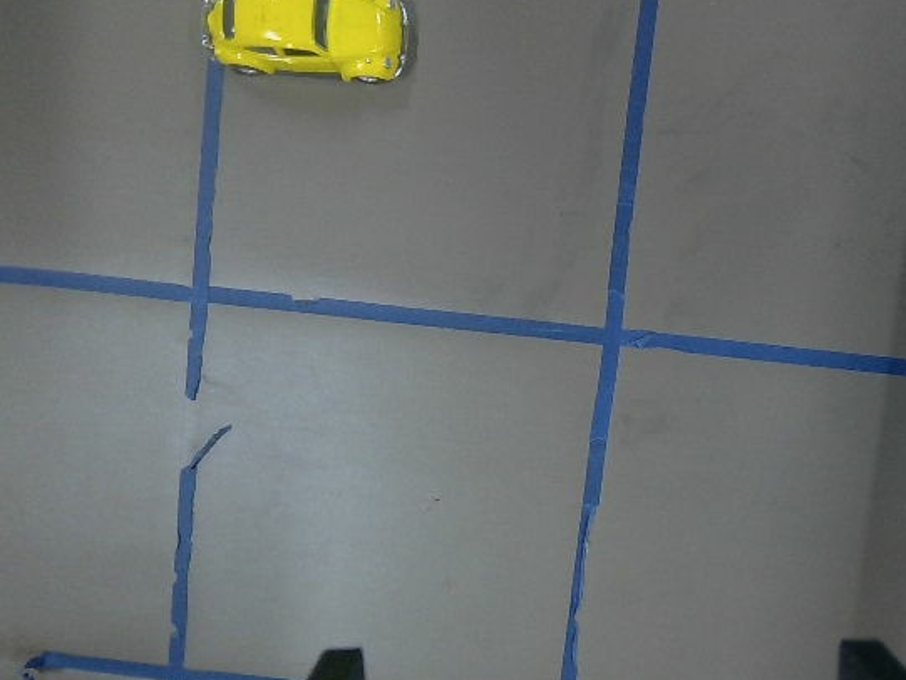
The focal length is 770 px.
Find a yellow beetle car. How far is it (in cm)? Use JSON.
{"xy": [265, 27], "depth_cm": 41.0}
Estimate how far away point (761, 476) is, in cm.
46.4
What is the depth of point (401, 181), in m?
0.45
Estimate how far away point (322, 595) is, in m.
0.48
